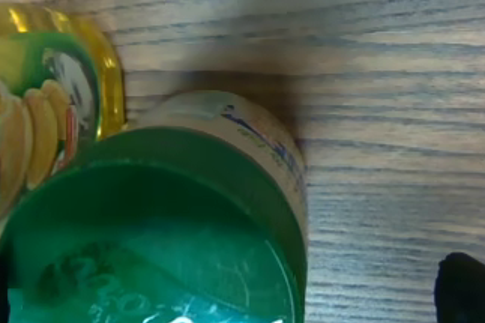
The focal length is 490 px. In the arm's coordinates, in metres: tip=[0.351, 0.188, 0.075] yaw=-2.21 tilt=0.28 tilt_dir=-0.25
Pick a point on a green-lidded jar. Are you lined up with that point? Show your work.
Green-lidded jar: at (153, 242)
Spot straight below the gripper: (233, 276)
Error right in the picture ~ -0.015 m
Error up in the picture ~ 0.006 m
Picture right, in the arm's axes = (cos(yaw), sin(yaw)) = (cos(-2.21), sin(-2.21)) = (-0.597, -0.803)
Picture up, in the arm's axes = (-sin(yaw), cos(yaw)) = (0.803, -0.597)
Move = error right * picture right + error up * picture up = -0.015 * (-0.597, -0.803) + 0.006 * (0.803, -0.597) = (0.014, 0.008) m
Goal = tip + move = (0.351, 0.188) + (0.014, 0.008) = (0.365, 0.196) m
Length of the move = sqrt(0.014**2 + 0.008**2) = 0.016 m
Lined up (within 0.02 m)? 0.016 < 0.02, so yes
